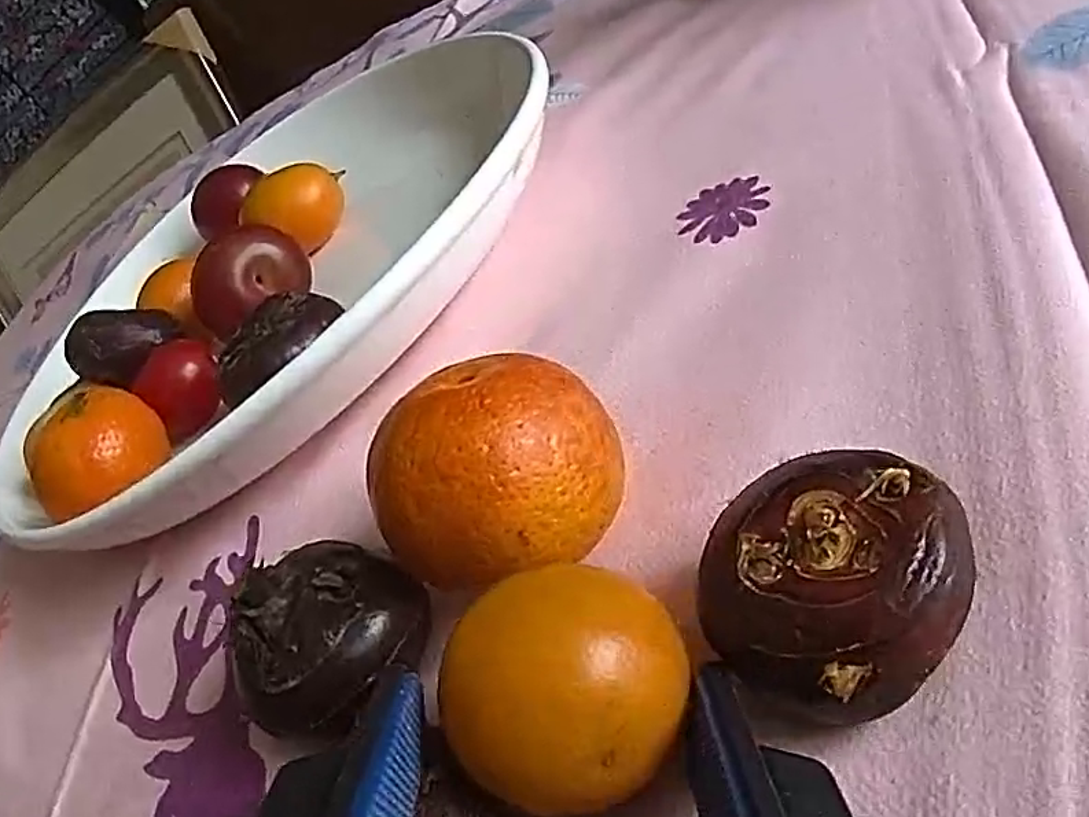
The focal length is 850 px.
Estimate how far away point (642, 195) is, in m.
0.229
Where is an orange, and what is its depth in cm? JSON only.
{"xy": [563, 683], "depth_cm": 10.8}
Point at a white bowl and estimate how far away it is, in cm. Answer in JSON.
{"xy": [433, 137], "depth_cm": 32.3}
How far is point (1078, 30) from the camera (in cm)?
17.5
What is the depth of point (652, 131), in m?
0.251
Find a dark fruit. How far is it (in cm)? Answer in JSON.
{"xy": [838, 571], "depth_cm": 10.9}
